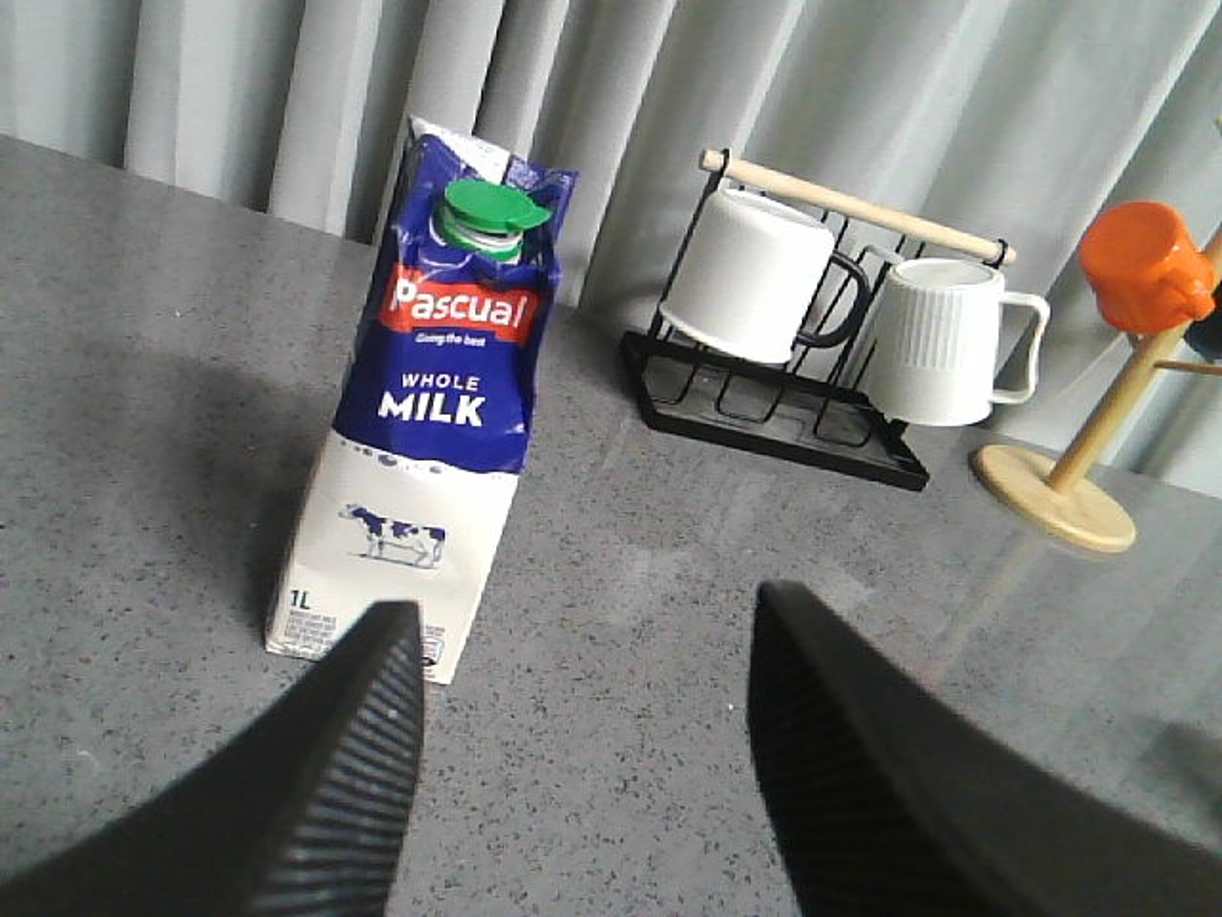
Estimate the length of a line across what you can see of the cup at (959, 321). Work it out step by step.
Physical size ≈ 11.3 cm
Opposite edges: (947, 425), (966, 262)
Apparent size = √((966 − 947)² + (425 − 262)²) = 164 px
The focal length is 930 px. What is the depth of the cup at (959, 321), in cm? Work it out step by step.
Depth = focal length × physical size / apparent size = 930 × 11.3 / 164 = 64.1 cm
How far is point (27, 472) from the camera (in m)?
0.405
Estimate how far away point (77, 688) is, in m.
0.324
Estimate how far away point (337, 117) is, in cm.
69.6
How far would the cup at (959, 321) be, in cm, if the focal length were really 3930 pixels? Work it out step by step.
Depth = focal length × physical size / apparent size = 3930 × 11.3 / 164 = 270.8 cm
